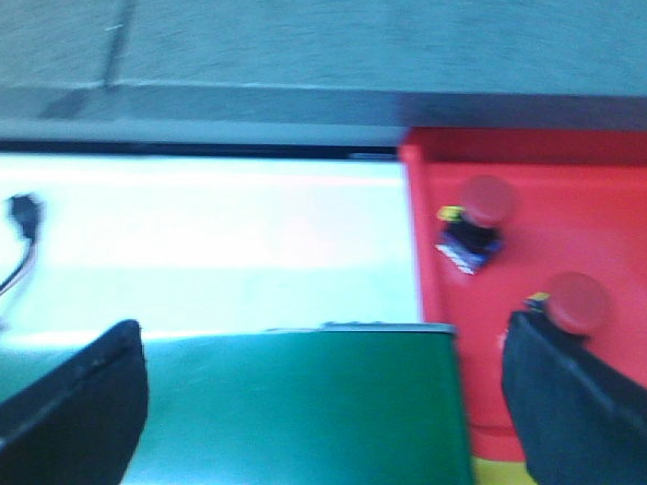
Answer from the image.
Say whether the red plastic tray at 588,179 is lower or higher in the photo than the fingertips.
higher
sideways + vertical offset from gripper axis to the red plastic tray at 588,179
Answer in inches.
8.6 inches right, then 2.5 inches down
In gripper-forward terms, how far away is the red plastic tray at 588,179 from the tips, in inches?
13.3 inches
